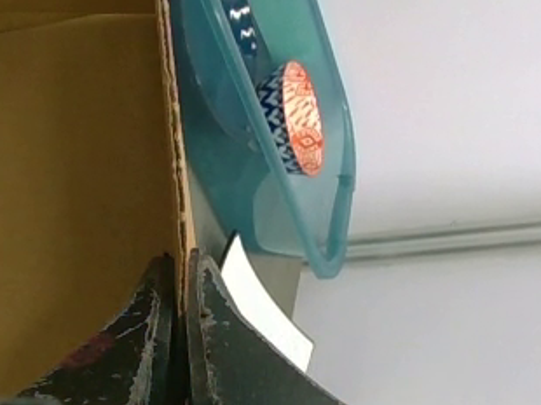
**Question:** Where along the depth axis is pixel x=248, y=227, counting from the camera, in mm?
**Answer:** Roughly 593 mm from the viewpoint.

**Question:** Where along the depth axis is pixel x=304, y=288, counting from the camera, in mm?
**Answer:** Roughly 868 mm from the viewpoint.

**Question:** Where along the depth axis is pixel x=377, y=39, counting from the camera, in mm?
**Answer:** Roughly 706 mm from the viewpoint.

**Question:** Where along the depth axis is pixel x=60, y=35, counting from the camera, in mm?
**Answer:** Roughly 192 mm from the viewpoint.

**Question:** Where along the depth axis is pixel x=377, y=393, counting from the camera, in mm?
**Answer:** Roughly 723 mm from the viewpoint.

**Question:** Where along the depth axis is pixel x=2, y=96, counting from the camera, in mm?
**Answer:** Roughly 190 mm from the viewpoint.

